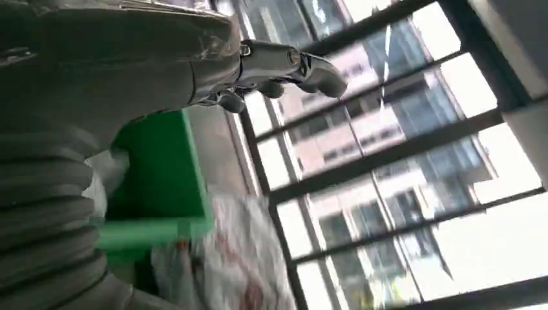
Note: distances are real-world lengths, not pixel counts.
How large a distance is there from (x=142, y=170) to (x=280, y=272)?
0.28 m

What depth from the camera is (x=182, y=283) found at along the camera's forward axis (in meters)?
0.34

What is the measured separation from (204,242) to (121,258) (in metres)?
0.09

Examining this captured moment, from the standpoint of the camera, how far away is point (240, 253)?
0.40m

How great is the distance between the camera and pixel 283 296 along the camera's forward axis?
44.1 cm

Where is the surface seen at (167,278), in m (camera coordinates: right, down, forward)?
(-0.136, 0.150, 0.337)

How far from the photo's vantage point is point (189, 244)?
348 millimetres

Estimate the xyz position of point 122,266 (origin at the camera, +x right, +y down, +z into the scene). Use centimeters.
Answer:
(-17.3, 12.3, 30.3)

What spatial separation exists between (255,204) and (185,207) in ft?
0.62

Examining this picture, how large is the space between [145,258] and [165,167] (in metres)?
0.11

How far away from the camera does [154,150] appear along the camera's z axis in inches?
13.28

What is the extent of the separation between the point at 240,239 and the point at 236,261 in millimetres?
36

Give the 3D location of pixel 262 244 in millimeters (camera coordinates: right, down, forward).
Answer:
(-28, 147, 460)

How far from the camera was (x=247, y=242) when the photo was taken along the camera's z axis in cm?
42.9

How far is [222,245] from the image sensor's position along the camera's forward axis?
1.241ft

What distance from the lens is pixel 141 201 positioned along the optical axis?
329 mm

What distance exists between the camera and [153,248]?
0.34m
